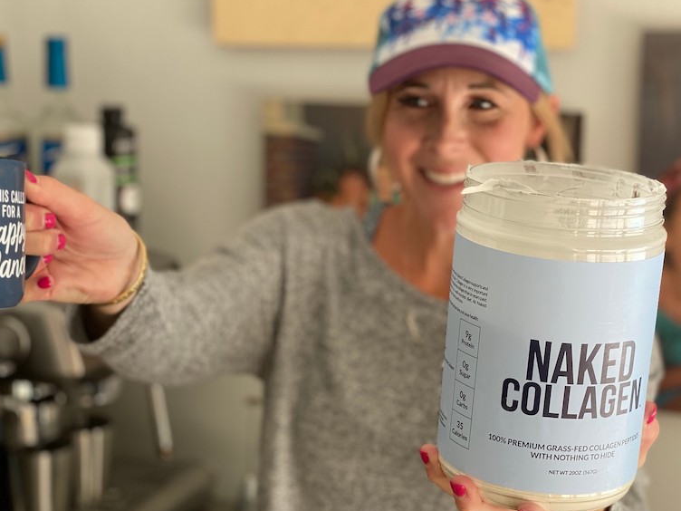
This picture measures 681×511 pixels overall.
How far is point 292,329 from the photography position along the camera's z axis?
0.91m

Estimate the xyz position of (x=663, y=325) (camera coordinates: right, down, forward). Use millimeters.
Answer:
(420, 91, 1134)

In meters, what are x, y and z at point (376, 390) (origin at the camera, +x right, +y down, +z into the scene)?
(0.04, 0.13, 0.86)

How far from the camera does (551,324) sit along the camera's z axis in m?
0.47

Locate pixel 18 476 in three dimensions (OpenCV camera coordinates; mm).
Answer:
(-409, 280, 1127)

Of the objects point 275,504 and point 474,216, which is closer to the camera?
point 474,216

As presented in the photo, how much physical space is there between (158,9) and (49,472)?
696mm

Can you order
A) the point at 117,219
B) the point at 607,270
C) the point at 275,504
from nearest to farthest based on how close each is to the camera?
the point at 607,270 → the point at 117,219 → the point at 275,504

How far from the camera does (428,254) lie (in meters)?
0.88

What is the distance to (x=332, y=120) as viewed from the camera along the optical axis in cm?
126

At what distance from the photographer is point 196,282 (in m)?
0.82

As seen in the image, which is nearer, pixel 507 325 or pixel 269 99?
pixel 507 325

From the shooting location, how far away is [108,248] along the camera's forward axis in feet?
2.24

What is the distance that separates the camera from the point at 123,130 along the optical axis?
4.20ft

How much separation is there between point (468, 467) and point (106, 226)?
323 mm

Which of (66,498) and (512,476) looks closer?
(512,476)

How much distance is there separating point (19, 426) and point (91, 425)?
4.2 inches

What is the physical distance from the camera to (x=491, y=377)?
49 cm

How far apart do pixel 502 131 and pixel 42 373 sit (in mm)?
652

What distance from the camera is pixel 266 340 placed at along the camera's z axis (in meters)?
0.93

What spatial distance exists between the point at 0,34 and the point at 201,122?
384 mm

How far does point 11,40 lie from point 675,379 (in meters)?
1.15

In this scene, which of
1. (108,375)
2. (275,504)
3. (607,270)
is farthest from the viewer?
(108,375)
